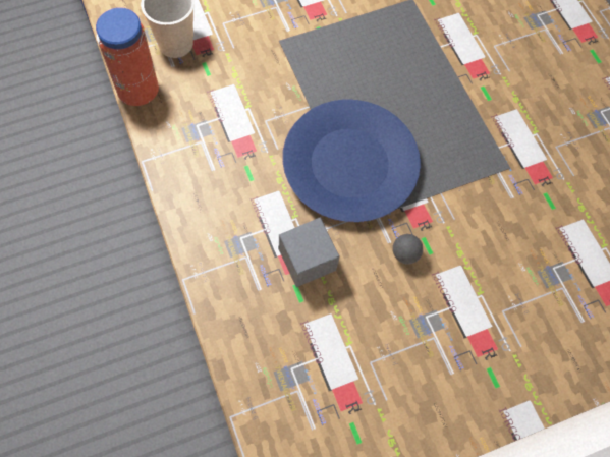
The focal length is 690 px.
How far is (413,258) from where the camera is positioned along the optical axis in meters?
0.902

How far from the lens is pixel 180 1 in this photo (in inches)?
39.24

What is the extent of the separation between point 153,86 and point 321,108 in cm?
24.4

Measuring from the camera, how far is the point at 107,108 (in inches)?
66.74

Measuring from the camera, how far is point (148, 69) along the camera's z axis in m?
0.939

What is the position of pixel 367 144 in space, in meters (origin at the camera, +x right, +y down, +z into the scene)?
(0.088, -0.121, 0.989)

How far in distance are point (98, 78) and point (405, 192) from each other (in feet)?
3.526

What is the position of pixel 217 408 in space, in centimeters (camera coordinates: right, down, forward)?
(-18.3, 37.6, 144.3)

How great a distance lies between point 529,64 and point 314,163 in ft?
1.221

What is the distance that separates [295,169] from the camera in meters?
0.958

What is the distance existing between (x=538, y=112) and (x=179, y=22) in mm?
535

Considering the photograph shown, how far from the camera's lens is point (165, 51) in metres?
1.021

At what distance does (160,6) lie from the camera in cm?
100.1

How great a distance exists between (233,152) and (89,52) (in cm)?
96.4

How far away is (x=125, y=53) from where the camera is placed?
87.8cm

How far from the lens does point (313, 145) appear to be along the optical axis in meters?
0.982

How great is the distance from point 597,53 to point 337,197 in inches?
18.72

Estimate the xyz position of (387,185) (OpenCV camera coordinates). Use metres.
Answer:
(0.114, -0.059, 0.962)
